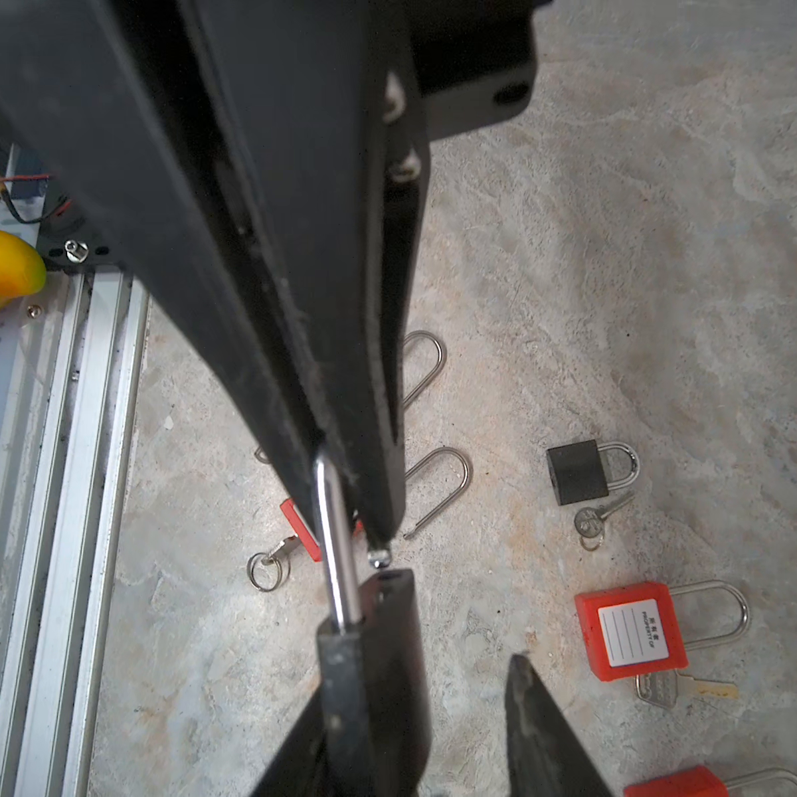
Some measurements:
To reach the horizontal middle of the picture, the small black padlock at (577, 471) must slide left.
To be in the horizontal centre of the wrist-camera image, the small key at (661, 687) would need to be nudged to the left.
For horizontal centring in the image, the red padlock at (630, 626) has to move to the left.
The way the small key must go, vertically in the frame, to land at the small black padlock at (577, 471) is up.
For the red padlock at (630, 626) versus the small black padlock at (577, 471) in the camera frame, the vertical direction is down.
